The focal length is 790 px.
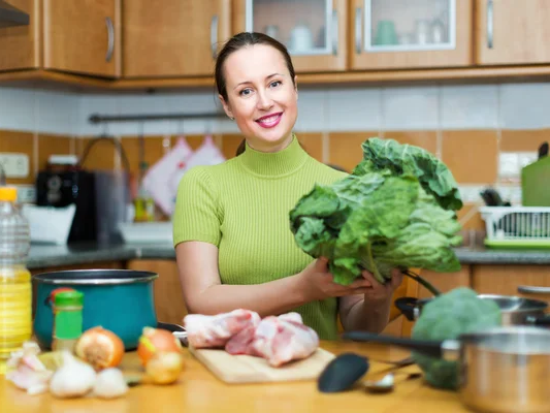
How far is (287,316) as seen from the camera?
115 centimetres

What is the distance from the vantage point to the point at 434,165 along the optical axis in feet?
3.83

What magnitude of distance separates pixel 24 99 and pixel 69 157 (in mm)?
293

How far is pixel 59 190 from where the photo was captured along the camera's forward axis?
3141 millimetres

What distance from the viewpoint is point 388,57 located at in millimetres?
2874

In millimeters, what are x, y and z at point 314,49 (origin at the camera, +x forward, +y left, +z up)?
(2959, -147, 590)

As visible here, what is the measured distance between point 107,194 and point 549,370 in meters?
2.76

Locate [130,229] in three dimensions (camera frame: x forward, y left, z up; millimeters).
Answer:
(3154, 579, -93)

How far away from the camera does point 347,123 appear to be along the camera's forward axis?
3.22 m

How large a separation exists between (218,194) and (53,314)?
0.68 m

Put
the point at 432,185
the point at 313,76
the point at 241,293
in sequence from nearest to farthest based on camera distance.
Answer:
the point at 432,185
the point at 241,293
the point at 313,76

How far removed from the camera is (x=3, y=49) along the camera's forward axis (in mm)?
2897

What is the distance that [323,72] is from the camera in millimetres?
2959

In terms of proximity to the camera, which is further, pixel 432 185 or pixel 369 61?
pixel 369 61

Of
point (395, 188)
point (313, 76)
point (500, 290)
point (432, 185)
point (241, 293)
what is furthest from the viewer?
point (313, 76)

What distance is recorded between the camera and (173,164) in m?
3.33

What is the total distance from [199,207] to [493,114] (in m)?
1.76

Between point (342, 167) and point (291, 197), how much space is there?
1.44 metres

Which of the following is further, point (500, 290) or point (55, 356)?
point (500, 290)

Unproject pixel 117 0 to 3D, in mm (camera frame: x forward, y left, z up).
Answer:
(3099, 622, 810)

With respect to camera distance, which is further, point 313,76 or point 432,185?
point 313,76

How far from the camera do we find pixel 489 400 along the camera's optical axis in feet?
2.73

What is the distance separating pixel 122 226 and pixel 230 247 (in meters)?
1.58
